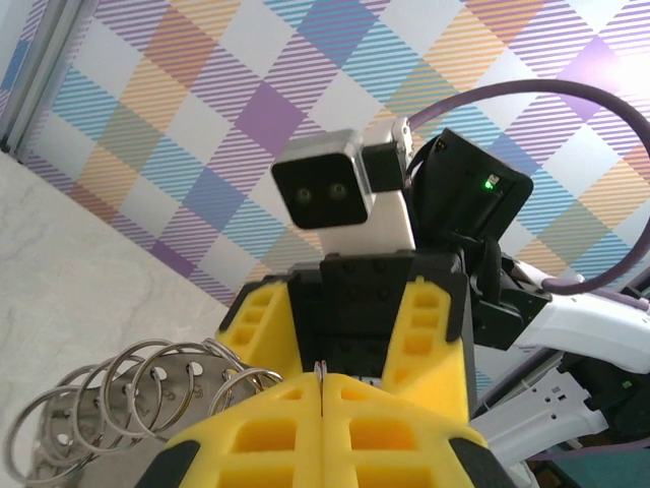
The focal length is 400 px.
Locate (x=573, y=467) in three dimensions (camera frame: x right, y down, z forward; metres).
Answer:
(1.405, 1.226, 2.183)

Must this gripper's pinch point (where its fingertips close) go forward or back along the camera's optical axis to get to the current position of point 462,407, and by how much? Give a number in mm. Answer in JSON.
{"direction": "forward", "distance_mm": 37}

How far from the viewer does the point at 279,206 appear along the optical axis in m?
0.711

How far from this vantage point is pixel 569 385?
439mm

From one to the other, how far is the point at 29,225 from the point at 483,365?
822 millimetres

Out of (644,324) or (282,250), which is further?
(282,250)

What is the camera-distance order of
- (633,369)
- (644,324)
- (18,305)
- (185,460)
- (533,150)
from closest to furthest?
(185,460), (644,324), (633,369), (18,305), (533,150)

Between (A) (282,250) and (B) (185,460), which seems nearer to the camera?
(B) (185,460)

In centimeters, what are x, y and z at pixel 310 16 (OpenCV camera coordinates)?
(-1.3, -34.3, 59.4)

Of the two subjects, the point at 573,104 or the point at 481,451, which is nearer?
the point at 481,451

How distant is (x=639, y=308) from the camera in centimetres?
38.3

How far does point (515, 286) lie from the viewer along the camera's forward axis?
0.965ft

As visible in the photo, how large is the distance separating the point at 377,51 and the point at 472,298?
1.546 feet

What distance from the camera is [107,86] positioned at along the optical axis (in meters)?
0.655

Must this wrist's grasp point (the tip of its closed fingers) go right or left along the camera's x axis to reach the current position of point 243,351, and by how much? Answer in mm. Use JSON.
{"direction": "left", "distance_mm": 33}

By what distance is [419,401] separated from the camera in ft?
0.420

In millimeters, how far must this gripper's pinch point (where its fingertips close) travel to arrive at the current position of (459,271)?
102

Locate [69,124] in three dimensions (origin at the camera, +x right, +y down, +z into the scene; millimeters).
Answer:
(-432, -209, 683)

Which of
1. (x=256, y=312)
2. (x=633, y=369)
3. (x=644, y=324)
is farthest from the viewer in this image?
(x=633, y=369)

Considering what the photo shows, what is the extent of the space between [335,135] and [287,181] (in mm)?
31

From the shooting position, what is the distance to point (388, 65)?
0.611m

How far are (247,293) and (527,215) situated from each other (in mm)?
628

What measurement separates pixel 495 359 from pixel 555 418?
36.4 centimetres

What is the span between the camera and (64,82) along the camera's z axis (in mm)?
657

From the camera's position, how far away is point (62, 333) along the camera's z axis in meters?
0.468

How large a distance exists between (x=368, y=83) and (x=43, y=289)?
53.9 cm

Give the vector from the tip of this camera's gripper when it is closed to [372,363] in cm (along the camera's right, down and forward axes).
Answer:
(2.8, 2.8, 12.0)
